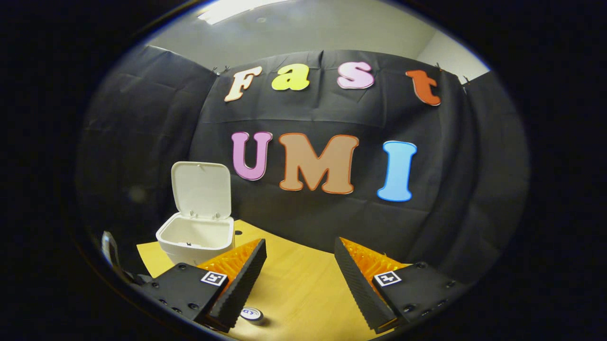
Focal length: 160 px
**Question:** Estimate depth: the bin at (197, 239).
**Answer:** 39 centimetres

**Question:** Estimate depth: point (343, 280).
**Answer:** 49 centimetres

**Question:** Estimate depth: point (404, 181).
**Answer:** 54 centimetres

**Question:** Estimate depth: point (190, 254).
**Answer:** 25 centimetres

